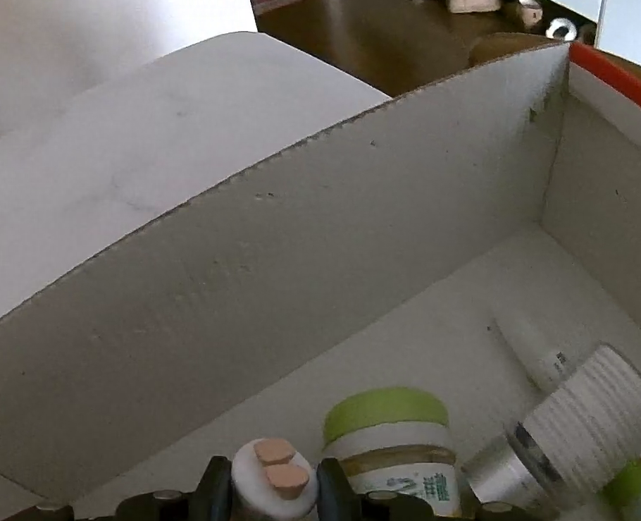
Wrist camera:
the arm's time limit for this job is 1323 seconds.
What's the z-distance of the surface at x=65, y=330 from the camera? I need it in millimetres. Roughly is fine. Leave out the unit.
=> 139
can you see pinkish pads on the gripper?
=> yes, there are pinkish pads at the bottom of the view.
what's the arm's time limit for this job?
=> the time limit is 1323 seconds.
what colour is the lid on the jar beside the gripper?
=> light green
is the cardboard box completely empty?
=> no, it has things in it
